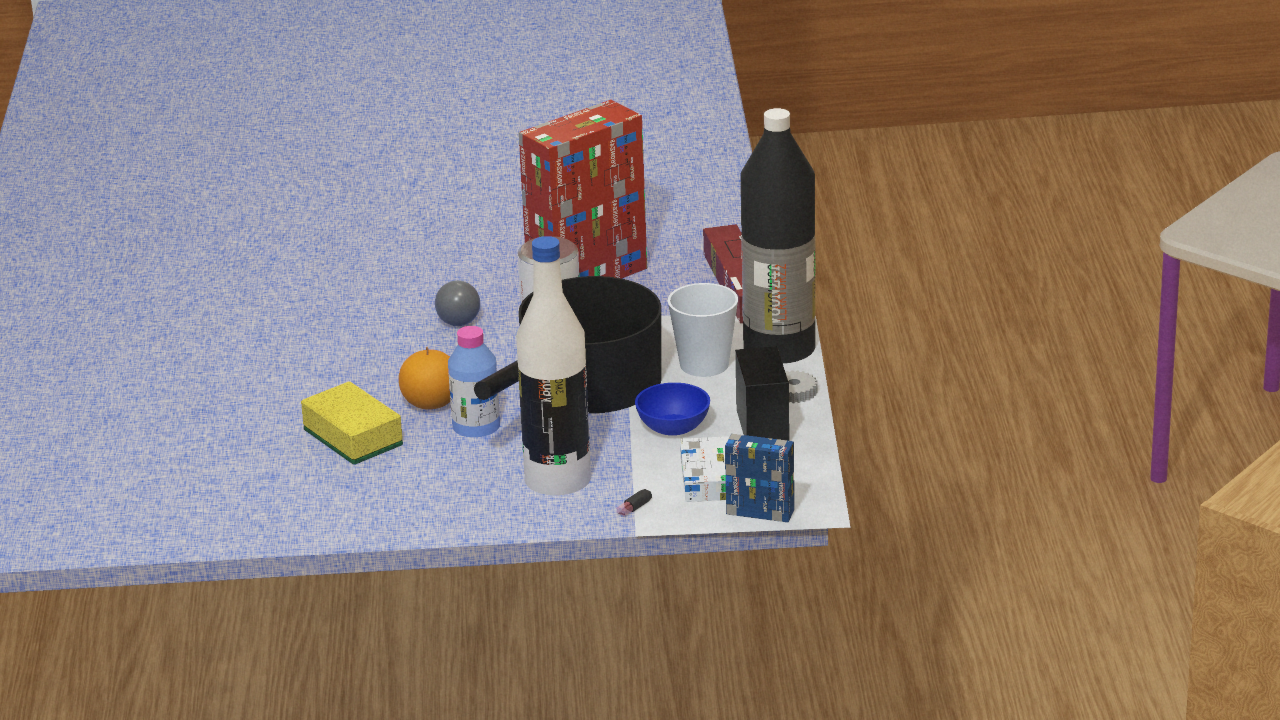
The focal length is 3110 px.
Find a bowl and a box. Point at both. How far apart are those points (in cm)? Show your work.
Bowl: pixel (672, 407), depth ≈ 364.4 cm
Box: pixel (588, 187), depth ≈ 385.5 cm
Difference in the image plane ≈ 28.9 cm
Depth difference = 385.5 − 364.4 = 21.1 cm
Total distance = √(difference in the image plane² + depth difference²) = √(28.9² + 21.1²) = 35.8 cm
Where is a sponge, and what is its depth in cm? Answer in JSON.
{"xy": [352, 422], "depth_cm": 357.6}
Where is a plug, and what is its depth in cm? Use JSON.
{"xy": [634, 502], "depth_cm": 346.0}
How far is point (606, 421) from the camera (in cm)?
364.0
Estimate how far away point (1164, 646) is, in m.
4.82
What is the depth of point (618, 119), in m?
3.85
